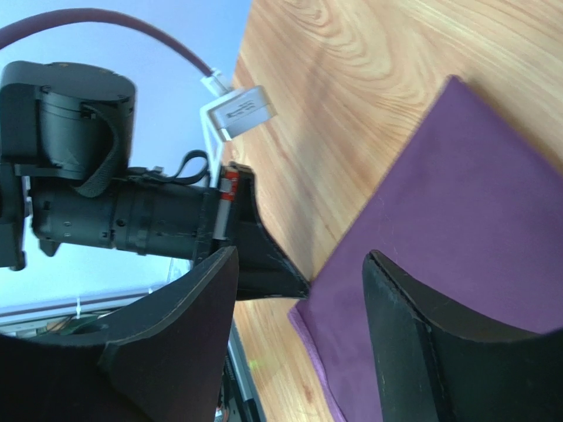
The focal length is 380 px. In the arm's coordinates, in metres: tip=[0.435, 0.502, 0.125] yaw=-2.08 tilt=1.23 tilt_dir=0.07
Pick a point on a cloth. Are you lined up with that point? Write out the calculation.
Cloth: pixel (475, 215)
Going straight down, the gripper lands at: (456, 242)
Offset right in the picture ≈ 0.013 m
Offset up in the picture ≈ 0.014 m
Picture right, in the arm's axes = (cos(yaw), sin(yaw)) = (cos(-2.08), sin(-2.08)) = (-0.487, -0.873)
Picture up, in the arm's axes = (-sin(yaw), cos(yaw)) = (0.873, -0.487)
Move = offset right × picture right + offset up × picture up = 0.013 × (-0.487, -0.873) + 0.014 × (0.873, -0.487) = (0.006, -0.018) m
Target = tip + move = (0.435, 0.502) + (0.006, -0.018) = (0.441, 0.484) m
Distance to move = √(0.006² + (-0.018)²) = 0.019 m
Lined up (within 0.02 m)? 0.019 < 0.02, so yes
